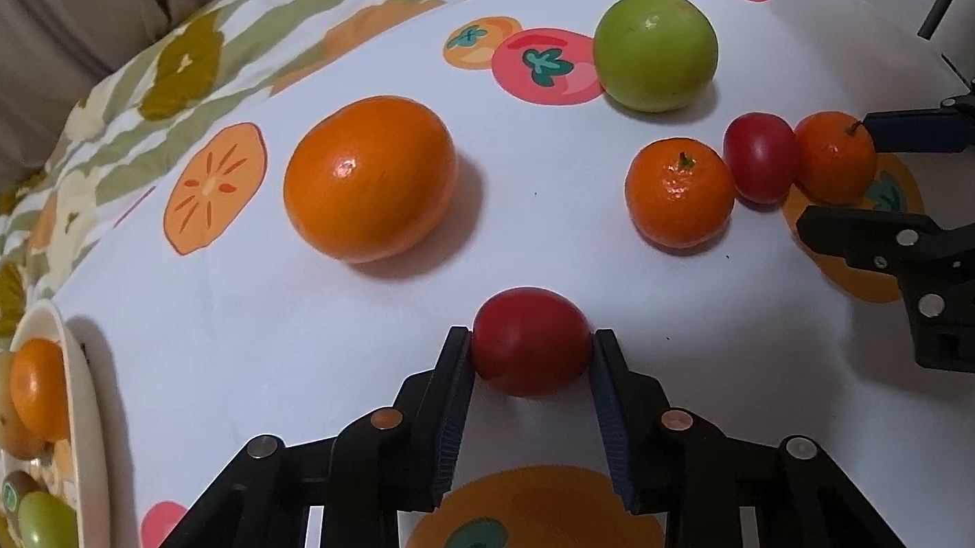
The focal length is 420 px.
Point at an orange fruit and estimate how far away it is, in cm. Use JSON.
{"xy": [369, 179], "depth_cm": 11.5}
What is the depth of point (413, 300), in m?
0.141
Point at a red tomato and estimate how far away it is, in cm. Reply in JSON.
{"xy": [529, 340], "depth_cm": 10.5}
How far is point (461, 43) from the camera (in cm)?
20.9
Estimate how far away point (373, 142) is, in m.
0.117
